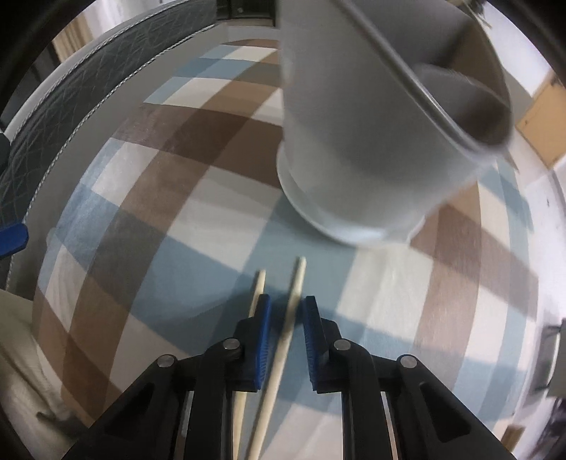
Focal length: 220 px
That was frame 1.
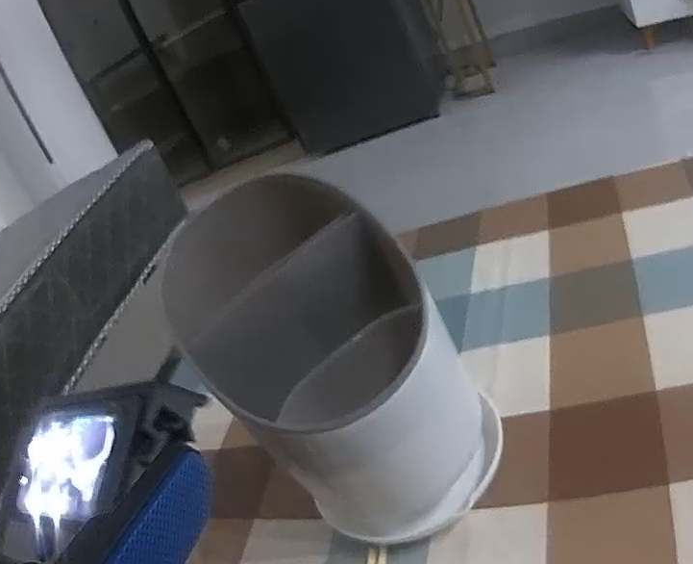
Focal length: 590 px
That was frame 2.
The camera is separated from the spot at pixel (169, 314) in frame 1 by 122mm.
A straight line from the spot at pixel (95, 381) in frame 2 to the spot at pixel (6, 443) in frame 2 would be 210mm long.
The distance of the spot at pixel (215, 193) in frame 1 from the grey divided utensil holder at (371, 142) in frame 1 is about 121mm.
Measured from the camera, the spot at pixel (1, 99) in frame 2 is 2311mm away.
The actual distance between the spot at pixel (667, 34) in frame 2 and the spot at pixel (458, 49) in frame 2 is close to 792mm.
